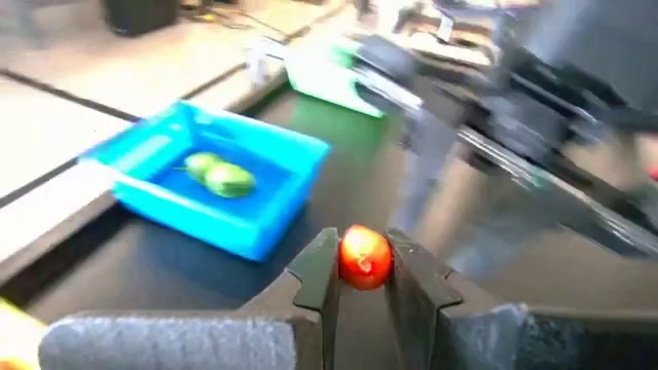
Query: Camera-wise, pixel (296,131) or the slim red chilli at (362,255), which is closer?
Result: slim red chilli at (362,255)
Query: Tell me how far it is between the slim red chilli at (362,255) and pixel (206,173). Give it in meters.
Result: 0.24
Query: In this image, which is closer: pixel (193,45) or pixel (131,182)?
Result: pixel (131,182)
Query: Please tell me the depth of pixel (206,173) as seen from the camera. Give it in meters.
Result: 0.30
